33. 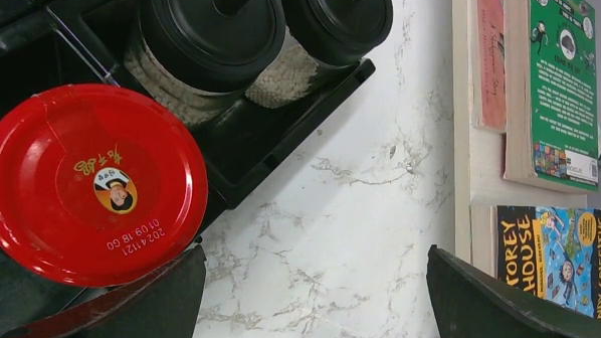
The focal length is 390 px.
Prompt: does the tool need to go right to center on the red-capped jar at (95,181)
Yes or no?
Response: no

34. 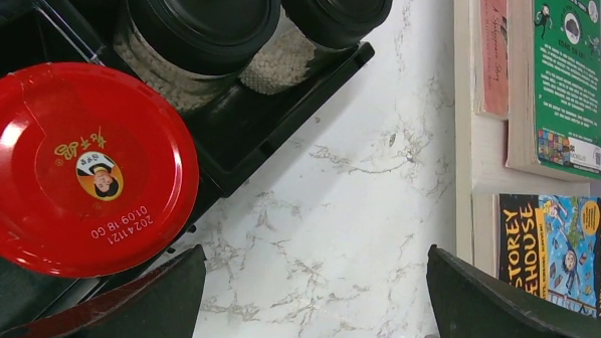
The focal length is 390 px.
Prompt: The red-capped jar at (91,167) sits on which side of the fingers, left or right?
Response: left

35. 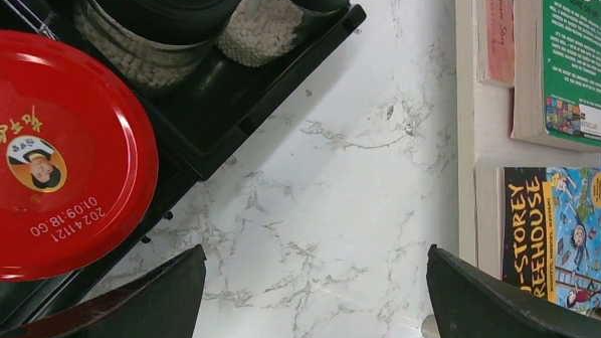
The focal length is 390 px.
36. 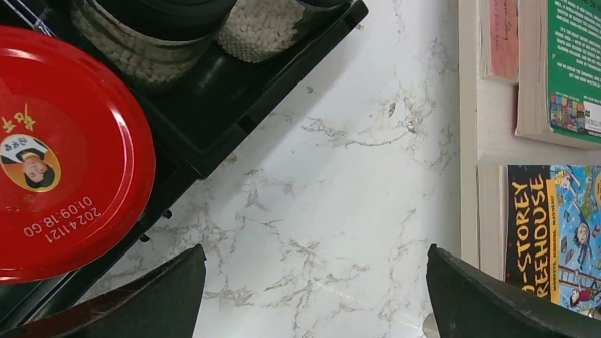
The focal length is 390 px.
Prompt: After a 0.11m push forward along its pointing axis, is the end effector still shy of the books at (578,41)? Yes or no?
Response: yes

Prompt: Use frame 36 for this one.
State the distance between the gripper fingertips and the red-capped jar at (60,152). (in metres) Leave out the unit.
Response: 0.088

